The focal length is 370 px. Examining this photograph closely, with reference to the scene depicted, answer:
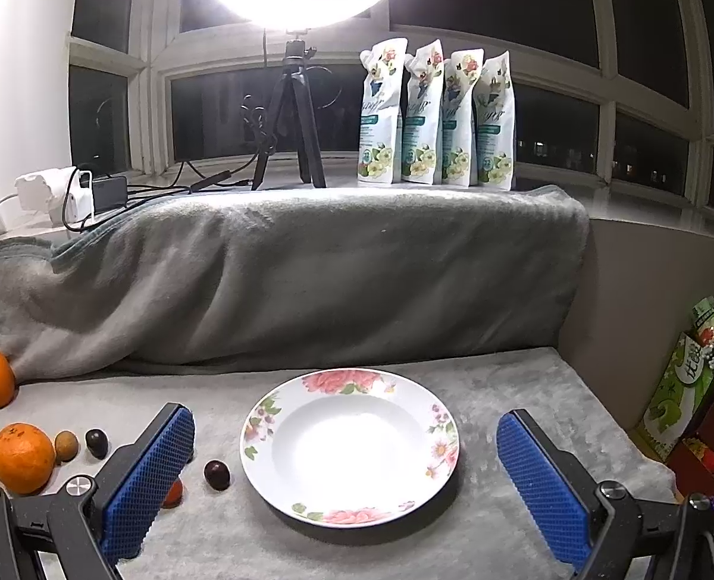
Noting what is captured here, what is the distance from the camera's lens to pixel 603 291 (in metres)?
0.437

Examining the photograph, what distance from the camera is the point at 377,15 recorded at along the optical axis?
87.3 cm

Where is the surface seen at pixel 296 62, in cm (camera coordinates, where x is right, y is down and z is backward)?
(-7.3, -28.8, -39.4)

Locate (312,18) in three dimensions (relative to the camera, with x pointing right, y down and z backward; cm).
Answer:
(-5.2, -34.2, -36.5)

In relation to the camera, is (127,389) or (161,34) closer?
(127,389)

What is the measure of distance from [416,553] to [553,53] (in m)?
1.435

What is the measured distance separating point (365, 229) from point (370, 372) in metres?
0.142

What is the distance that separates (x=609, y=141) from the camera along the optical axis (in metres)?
1.069

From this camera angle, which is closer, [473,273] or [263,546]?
[263,546]

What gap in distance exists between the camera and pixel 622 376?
512 millimetres

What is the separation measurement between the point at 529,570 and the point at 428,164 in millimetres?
512

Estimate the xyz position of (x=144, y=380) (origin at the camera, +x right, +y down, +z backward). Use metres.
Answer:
(-0.253, 0.106, -0.374)

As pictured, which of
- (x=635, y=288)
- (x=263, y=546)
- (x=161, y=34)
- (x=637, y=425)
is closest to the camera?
(x=263, y=546)

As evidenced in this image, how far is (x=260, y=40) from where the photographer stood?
0.870 m

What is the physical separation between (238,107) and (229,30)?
0.861 ft

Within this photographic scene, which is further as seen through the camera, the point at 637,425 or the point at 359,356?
the point at 637,425

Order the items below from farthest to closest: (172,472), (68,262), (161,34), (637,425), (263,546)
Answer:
(161,34), (637,425), (68,262), (263,546), (172,472)

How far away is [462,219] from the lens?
0.371m

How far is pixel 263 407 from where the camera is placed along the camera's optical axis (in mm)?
310

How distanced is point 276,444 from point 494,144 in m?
0.513

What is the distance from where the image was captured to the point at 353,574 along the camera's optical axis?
0.188 metres

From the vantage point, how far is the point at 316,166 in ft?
1.390

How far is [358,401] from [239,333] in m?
0.148
